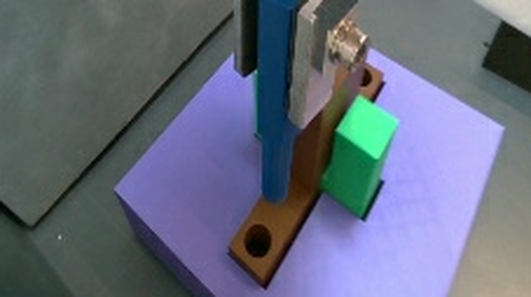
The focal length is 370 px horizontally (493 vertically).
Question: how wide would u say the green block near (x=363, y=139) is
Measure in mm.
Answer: About 33 millimetres

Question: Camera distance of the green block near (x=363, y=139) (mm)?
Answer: About 234 millimetres

